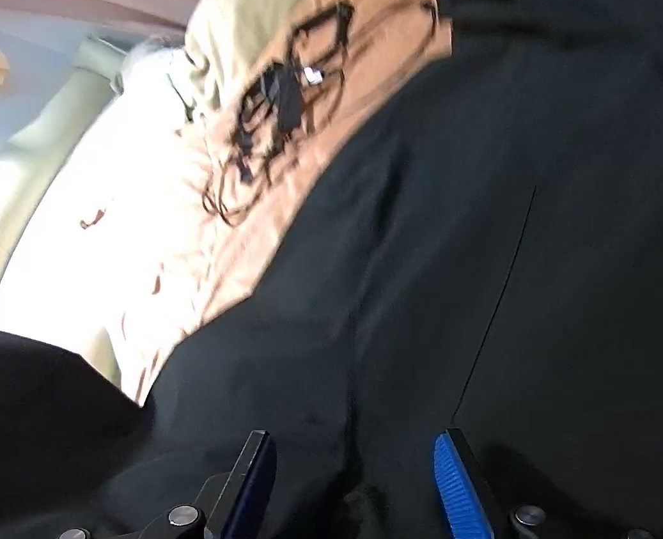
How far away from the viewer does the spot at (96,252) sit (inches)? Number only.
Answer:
25.5
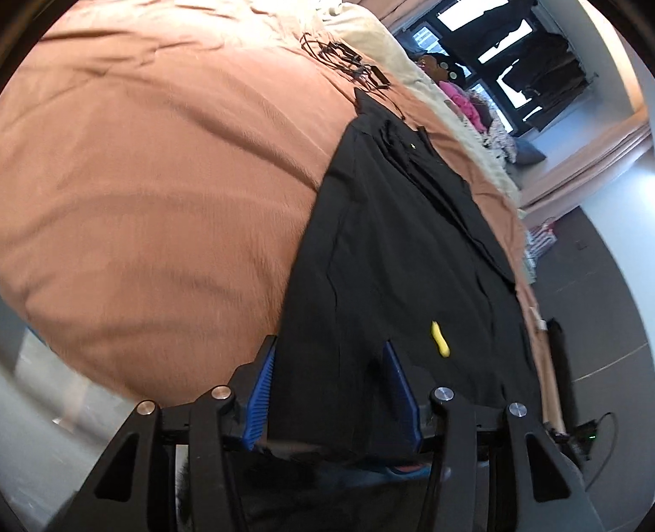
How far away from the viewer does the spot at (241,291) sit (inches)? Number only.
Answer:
4.6
